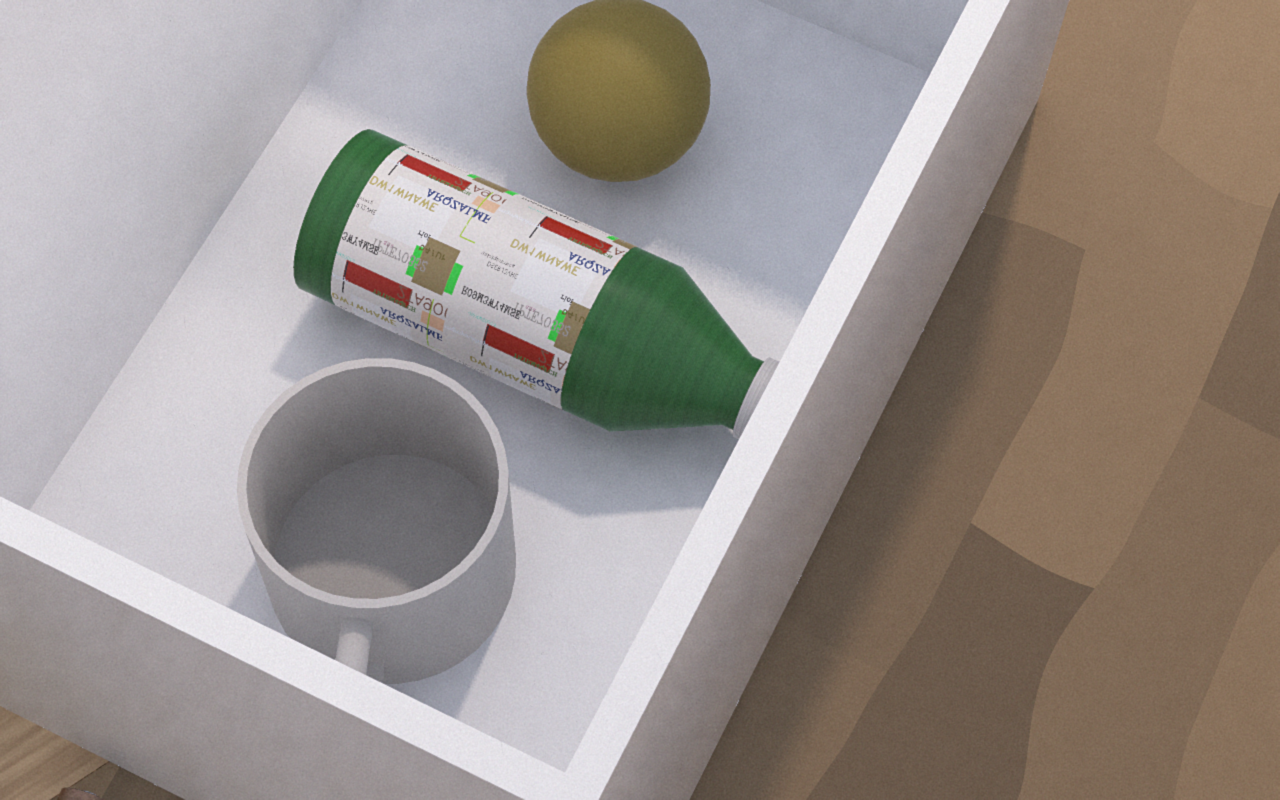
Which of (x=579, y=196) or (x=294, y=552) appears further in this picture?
(x=579, y=196)

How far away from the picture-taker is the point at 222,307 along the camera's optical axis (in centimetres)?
86.9

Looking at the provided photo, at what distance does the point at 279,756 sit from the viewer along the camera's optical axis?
0.67m

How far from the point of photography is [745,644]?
75.1 centimetres

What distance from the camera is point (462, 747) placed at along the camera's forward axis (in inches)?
22.78

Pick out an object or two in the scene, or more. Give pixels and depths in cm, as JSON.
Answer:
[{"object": "bottle", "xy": [522, 293], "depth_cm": 80.7}, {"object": "ball", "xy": [618, 89], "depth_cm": 83.9}]

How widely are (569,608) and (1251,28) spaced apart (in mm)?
355

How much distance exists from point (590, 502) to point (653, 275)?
0.09 meters

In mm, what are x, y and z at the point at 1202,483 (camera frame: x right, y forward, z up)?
(199, 851, -30)

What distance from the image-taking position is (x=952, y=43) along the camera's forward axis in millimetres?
664

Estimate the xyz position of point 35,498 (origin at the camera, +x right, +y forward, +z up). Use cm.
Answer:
(-21.0, 83.6, -3.4)

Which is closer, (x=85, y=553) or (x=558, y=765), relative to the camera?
(x=85, y=553)

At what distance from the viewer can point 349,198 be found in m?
0.82

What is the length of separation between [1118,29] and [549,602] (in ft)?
1.05

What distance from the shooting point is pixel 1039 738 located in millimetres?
811

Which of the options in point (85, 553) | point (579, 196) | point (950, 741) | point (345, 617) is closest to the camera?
point (85, 553)

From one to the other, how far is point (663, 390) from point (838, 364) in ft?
0.51

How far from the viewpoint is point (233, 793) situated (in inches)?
29.36
